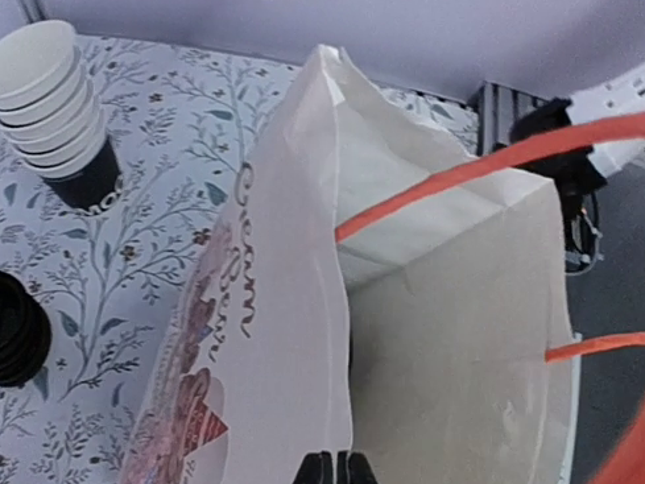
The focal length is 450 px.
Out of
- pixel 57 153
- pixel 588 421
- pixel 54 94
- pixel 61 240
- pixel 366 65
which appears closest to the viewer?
pixel 54 94

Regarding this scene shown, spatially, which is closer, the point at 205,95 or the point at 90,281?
the point at 90,281

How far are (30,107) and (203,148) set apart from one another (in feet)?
0.727

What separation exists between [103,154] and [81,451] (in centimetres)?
26.1

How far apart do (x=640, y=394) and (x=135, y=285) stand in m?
0.521

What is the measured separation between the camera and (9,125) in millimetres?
278

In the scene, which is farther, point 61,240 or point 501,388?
point 61,240

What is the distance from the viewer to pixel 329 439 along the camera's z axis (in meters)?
0.095

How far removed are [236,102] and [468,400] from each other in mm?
421

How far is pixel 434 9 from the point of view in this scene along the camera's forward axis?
48.5 cm

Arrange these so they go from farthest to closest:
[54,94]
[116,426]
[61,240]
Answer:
[61,240]
[116,426]
[54,94]

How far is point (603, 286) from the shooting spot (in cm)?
42.5

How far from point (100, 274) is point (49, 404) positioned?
13.3cm

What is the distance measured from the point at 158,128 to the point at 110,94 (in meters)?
0.101

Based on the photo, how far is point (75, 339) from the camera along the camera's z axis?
1.199 feet

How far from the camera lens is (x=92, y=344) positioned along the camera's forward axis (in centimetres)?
36.5

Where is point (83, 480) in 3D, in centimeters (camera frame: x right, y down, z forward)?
(-20.4, 20.2, 30.9)

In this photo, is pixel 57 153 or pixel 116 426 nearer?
pixel 57 153

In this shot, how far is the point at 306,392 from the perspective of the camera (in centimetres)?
10.8

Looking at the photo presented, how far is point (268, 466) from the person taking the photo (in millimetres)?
110

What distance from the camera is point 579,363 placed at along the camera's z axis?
38.6cm

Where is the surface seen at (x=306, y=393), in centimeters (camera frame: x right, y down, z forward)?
(-0.4, 3.8, 10.8)

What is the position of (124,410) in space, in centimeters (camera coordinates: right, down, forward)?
(-17.0, 14.4, 34.2)
